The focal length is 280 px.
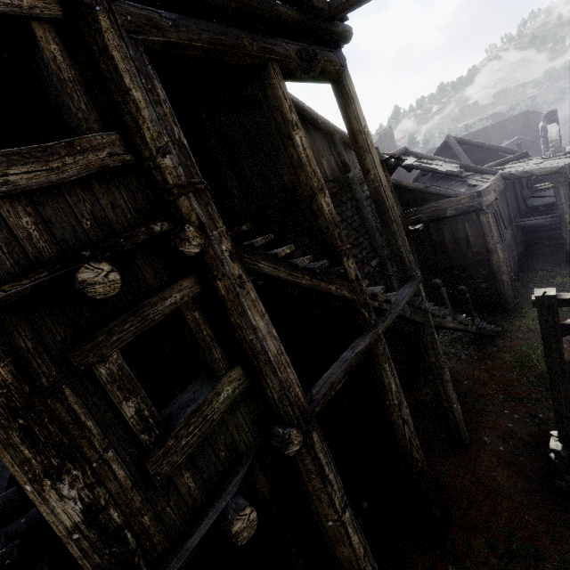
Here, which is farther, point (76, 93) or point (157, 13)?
point (157, 13)

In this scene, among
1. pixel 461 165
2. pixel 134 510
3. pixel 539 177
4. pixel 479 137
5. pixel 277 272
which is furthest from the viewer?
pixel 479 137

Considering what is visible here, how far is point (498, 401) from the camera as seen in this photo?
8891 mm

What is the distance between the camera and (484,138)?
156ft

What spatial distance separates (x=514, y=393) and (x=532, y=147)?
145 ft

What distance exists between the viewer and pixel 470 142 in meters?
22.5

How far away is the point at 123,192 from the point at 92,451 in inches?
96.3

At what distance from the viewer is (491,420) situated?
8.45 meters

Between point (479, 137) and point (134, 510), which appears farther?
point (479, 137)

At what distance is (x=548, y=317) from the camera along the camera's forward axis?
203 inches

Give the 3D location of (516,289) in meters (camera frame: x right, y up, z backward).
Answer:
(11.38, -0.20, -14.04)

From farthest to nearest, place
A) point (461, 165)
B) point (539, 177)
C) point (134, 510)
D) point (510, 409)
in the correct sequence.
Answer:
point (539, 177) → point (461, 165) → point (510, 409) → point (134, 510)

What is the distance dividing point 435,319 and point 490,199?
8.85 meters

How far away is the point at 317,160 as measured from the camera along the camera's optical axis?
27.5 ft

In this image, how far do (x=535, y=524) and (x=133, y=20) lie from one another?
10677 mm

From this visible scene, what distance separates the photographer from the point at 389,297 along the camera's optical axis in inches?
231

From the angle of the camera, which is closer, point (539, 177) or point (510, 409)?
point (510, 409)

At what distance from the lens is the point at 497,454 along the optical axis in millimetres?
7516

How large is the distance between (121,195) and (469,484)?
9.52 m

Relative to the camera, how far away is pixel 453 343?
468 inches

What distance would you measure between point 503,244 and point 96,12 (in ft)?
54.2

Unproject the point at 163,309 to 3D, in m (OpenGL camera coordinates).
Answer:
(-1.26, -0.25, -2.96)

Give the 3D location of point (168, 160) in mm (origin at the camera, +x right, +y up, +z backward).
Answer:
(-1234, 1319, -3025)
